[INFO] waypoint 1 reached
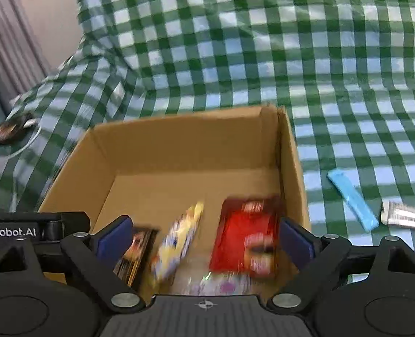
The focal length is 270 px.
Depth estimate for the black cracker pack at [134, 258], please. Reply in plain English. Maybe 31 cm.
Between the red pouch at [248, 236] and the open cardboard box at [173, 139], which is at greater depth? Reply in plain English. The open cardboard box is more distant.
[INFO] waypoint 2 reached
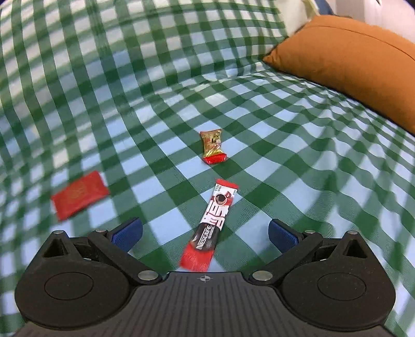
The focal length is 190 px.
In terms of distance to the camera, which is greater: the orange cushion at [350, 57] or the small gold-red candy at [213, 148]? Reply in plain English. The orange cushion, I'd say.
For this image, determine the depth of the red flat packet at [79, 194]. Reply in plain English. Close to 21 cm.
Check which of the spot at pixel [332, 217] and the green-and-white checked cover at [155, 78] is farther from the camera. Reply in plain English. Farther: the green-and-white checked cover at [155, 78]
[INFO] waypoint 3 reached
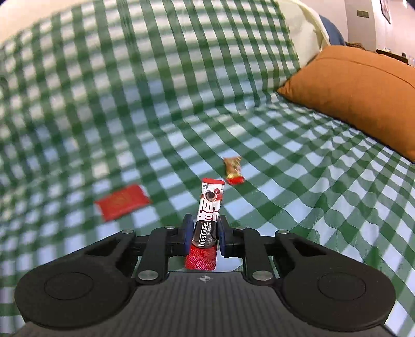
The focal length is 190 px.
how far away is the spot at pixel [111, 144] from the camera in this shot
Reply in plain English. That's 42 cm.
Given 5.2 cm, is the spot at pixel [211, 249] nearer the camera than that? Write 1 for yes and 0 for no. 0
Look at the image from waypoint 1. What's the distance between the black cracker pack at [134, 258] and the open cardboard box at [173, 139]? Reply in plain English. 17 cm
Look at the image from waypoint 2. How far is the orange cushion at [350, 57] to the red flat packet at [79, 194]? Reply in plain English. 62 cm
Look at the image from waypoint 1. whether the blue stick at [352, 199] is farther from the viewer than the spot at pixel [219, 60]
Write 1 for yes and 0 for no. 0
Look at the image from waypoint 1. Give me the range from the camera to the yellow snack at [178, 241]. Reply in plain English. Roughly 31 cm from the viewpoint.
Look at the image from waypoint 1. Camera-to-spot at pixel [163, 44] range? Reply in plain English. It's roughly 56 cm from the lens.
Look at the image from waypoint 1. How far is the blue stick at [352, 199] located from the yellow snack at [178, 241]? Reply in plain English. Looks like 24 cm.
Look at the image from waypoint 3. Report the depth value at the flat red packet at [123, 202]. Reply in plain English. 29 cm from the camera.
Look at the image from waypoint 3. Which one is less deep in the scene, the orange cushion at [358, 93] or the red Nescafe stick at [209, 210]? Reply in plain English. The red Nescafe stick is closer.
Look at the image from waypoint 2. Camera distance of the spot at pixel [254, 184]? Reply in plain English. 19 cm.
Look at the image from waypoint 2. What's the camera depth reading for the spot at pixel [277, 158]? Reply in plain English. The spot at pixel [277, 158] sits about 21 cm away.
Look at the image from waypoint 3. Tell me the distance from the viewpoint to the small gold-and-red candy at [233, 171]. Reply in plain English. 32 cm, roughly.
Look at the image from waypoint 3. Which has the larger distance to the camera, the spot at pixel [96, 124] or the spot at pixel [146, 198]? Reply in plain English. The spot at pixel [96, 124].
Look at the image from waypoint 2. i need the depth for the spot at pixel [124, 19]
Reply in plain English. 29 cm, roughly.
